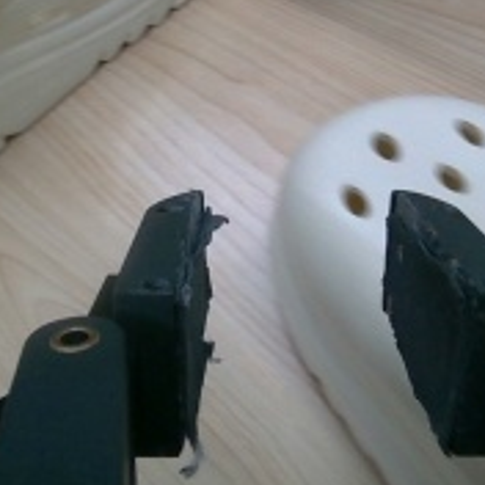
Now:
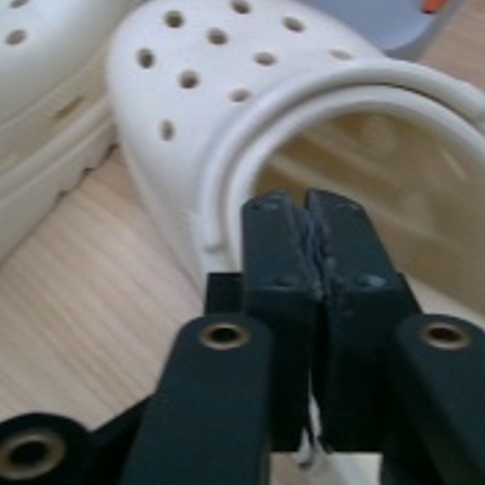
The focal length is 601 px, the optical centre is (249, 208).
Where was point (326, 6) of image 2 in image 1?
out of view
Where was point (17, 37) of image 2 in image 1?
out of view
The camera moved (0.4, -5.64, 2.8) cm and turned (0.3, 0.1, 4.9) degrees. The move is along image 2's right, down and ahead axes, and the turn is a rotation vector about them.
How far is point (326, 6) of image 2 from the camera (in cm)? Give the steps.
In image 1: out of view, so can't triangulate
Depth ≈ 27.7 cm
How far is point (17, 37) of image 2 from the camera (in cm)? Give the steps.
In image 1: out of view, so can't triangulate
Depth ≈ 22.6 cm
